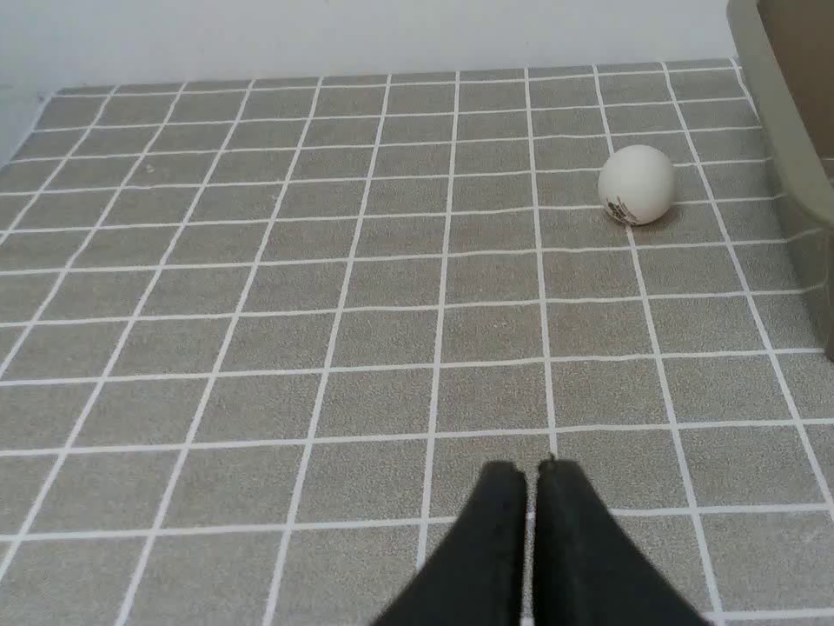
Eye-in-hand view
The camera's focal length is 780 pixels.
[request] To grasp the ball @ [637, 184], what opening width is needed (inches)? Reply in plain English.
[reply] To fit around the ball @ [637, 184], the fingers should spread 1.6 in.
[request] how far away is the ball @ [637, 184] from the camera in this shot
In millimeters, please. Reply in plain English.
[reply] The ball @ [637, 184] is at a depth of 398 mm.
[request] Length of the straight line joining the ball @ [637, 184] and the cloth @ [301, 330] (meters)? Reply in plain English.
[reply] The distance of the ball @ [637, 184] from the cloth @ [301, 330] is about 0.180 m.
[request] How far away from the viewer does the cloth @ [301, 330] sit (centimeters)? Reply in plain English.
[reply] The cloth @ [301, 330] is at a depth of 34.8 cm.
